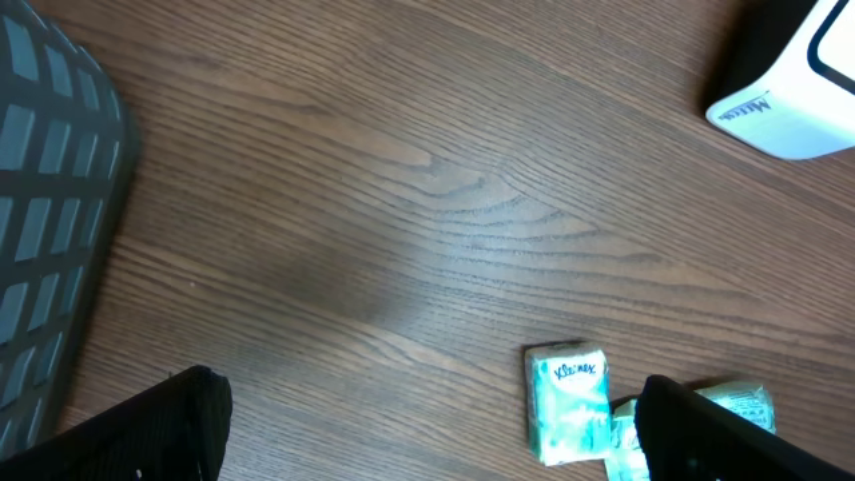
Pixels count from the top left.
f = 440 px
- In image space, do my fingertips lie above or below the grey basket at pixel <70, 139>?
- below
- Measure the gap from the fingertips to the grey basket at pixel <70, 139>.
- 19.3 cm
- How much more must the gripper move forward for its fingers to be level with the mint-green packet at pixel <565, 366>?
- 15.0 cm
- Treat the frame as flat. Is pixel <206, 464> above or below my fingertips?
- below
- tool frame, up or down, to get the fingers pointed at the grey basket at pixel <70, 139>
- up
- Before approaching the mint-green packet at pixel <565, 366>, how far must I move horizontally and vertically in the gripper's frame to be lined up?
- 9.0 cm to the right / 12.7 cm down
